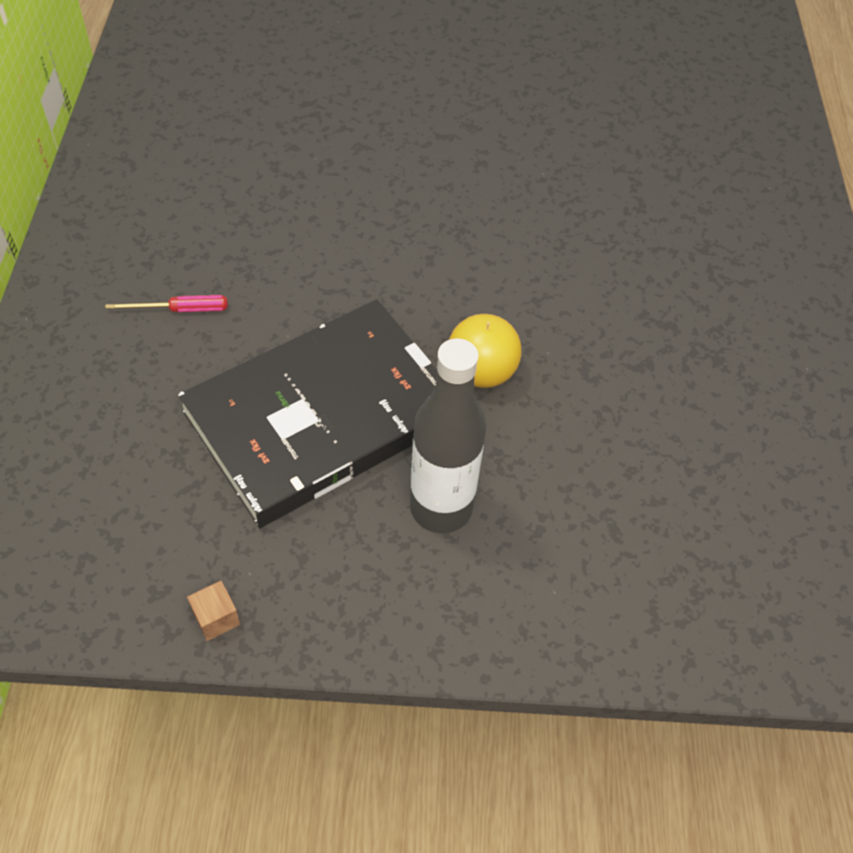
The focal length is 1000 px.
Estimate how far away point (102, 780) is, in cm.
142.0
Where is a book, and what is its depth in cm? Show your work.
Position in the image: (312, 410)
Edges: (216, 463), (420, 351)
Apparent size = √((420 - 216)² + (463 - 351)²) = 233 px
Real size ≈ 23.3 cm
Depth = focal length · real size / apparent size = 1000 · 23.3 / 233 = 100.0 cm
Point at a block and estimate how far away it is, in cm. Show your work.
Position in the image: (213, 611)
Edges: (204, 589), (224, 631)
Apparent size = √((224 - 204)² + (631 - 589)²) = 47 px
Real size ≈ 4.0 cm
Depth = focal length · real size / apparent size = 1000 · 4.0 / 47 = 85.1 cm
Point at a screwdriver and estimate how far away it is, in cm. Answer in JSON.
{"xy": [186, 304], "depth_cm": 105.5}
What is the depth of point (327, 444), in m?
0.948
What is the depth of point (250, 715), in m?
1.481
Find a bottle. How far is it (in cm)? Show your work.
Position in the image: (448, 443)
Edges: (413, 433), (484, 438)
Apparent size = √((484 - 413)² + (438 - 433)²) = 71 px
Real size ≈ 5.8 cm
Depth = focal length · real size / apparent size = 1000 · 5.8 / 71 = 81.7 cm
